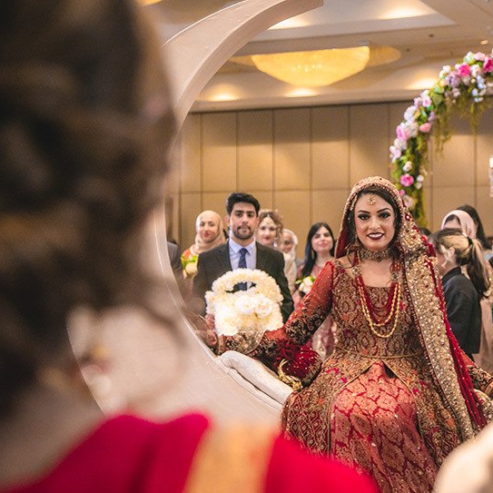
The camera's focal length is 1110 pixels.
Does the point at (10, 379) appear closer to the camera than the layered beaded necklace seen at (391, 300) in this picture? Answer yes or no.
yes
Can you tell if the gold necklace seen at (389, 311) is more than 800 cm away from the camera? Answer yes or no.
no
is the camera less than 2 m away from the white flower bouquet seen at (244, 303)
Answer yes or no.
no
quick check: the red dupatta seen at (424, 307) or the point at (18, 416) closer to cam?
the point at (18, 416)
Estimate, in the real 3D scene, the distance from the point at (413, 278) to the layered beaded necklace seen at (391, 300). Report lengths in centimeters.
roughly 11 cm
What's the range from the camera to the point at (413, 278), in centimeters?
roughly 386 cm
